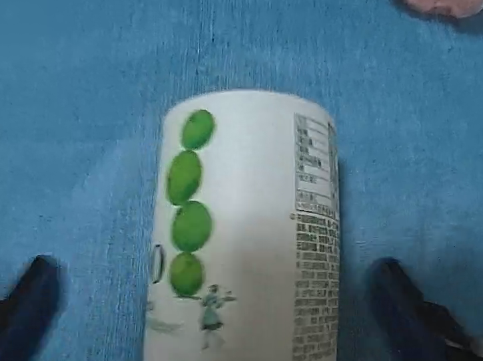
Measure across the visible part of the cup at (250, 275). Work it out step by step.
Actual size ≈ 5.6 cm
Edges: (149, 268), (339, 282)
Size in the image = √((339 - 149)² + (282 - 268)²) = 191 px
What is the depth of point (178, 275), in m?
0.108
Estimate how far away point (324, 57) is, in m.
0.186
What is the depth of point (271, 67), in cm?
19.1
